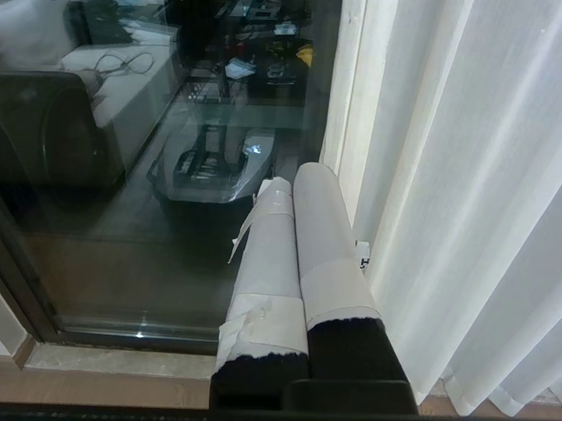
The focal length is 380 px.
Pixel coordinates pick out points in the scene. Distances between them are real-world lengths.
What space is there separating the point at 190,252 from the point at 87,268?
312mm

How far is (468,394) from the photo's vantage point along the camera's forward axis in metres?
1.109

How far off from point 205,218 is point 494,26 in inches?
25.25

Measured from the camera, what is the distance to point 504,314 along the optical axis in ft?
2.957

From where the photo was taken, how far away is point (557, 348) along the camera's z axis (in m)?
0.958

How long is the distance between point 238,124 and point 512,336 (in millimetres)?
813

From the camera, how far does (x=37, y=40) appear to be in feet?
2.004

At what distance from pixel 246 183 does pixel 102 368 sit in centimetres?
81.6

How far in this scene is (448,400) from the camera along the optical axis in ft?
3.905

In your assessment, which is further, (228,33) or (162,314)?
(162,314)

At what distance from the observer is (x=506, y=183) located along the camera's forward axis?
0.635 m

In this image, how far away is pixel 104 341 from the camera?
1172mm

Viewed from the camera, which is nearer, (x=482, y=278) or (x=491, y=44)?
(x=491, y=44)

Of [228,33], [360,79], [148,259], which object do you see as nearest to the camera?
[360,79]

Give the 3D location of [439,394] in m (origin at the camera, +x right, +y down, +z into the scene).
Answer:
(0.501, 0.583, 1.190)

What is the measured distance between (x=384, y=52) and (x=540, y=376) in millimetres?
1079

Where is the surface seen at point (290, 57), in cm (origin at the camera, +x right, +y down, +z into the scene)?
(1.5, -25.3, 61.9)

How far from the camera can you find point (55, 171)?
0.793 meters

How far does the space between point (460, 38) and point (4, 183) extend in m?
0.936

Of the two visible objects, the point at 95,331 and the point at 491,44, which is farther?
the point at 95,331

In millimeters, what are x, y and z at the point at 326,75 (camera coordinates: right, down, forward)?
(75, -225, 631)

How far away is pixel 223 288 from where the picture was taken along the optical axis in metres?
1.032

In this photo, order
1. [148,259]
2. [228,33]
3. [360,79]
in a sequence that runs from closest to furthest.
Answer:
[360,79], [228,33], [148,259]
